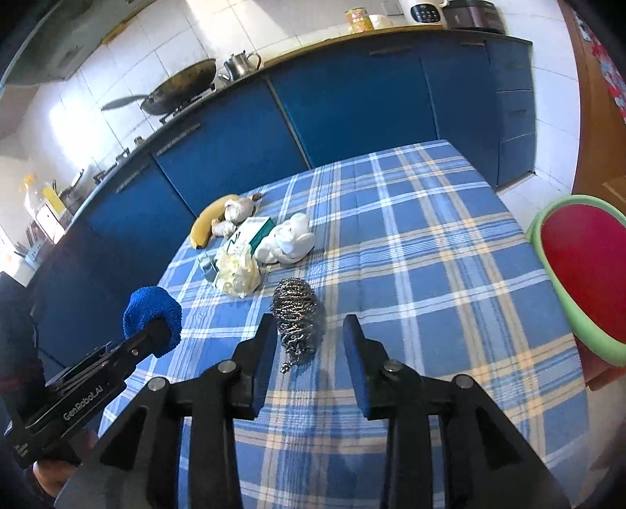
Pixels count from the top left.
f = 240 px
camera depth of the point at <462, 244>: 20.1 centimeters.
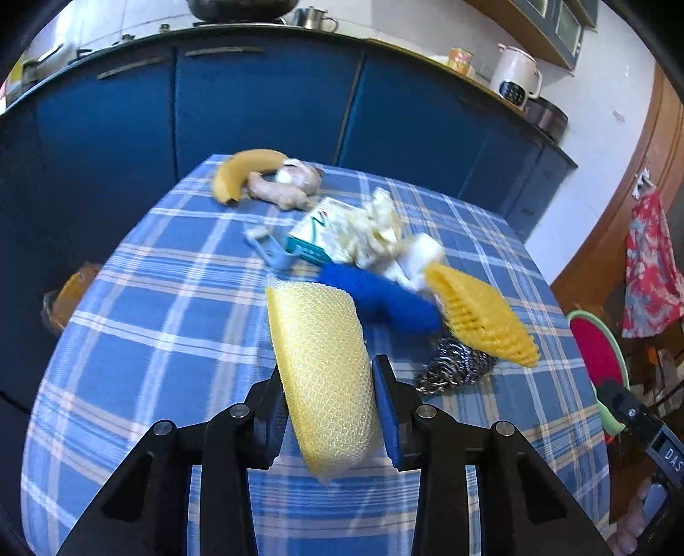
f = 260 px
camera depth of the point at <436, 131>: 58.6 centimeters.
